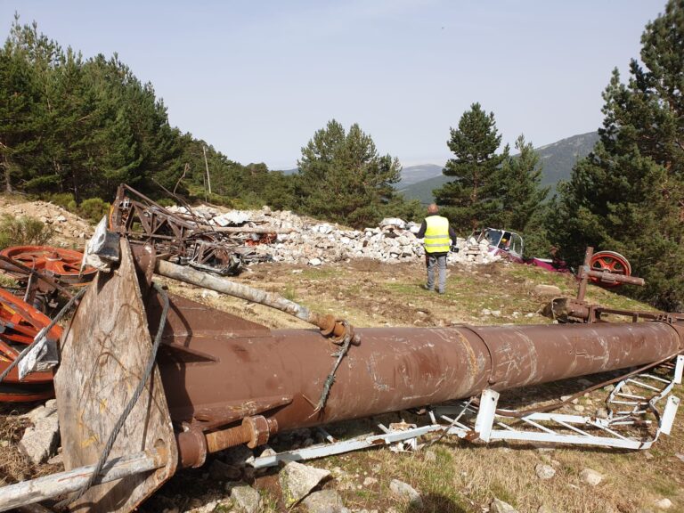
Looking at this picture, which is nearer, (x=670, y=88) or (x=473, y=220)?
(x=670, y=88)

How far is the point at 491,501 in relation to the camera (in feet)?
9.03

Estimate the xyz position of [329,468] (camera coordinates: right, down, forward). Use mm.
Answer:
(-83, 1472, 2836)

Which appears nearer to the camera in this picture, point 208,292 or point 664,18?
point 208,292

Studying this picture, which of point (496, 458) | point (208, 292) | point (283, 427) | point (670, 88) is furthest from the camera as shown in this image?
point (670, 88)

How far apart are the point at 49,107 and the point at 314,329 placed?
21336 millimetres

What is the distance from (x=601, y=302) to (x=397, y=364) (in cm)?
922

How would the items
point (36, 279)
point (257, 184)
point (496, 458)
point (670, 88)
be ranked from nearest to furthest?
point (496, 458)
point (36, 279)
point (670, 88)
point (257, 184)

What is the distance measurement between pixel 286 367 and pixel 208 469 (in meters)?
0.90

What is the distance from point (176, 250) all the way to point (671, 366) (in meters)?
9.95

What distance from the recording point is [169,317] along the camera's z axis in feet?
6.66

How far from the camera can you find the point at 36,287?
423cm

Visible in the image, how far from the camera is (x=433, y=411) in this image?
3.41 m

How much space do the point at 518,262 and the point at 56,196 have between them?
64.1 feet

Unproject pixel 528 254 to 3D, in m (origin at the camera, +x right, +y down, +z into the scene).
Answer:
(10.96, -0.13, 24.05)

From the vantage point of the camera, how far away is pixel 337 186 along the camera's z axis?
94.1 ft

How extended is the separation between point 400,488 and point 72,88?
23.5 metres

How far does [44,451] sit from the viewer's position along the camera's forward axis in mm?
2502

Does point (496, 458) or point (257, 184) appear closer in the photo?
point (496, 458)

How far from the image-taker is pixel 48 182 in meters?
19.0

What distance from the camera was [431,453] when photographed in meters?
3.17

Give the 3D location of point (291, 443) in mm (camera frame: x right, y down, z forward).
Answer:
(-374, 1392, 3039)

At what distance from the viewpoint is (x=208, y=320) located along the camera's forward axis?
87.0 inches
